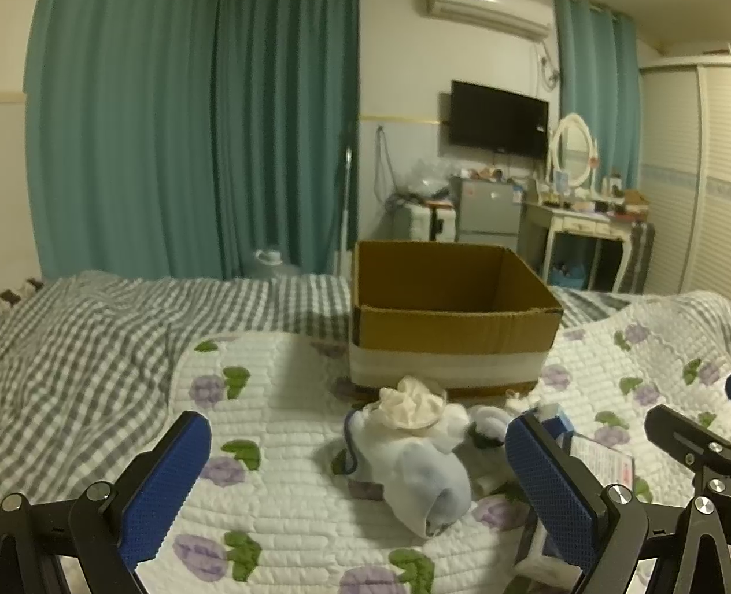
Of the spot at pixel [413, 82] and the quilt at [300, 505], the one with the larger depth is the spot at pixel [413, 82].
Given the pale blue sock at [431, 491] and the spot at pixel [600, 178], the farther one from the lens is the spot at pixel [600, 178].
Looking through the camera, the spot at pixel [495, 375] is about 35 cm away.
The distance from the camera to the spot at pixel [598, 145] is 207 cm.
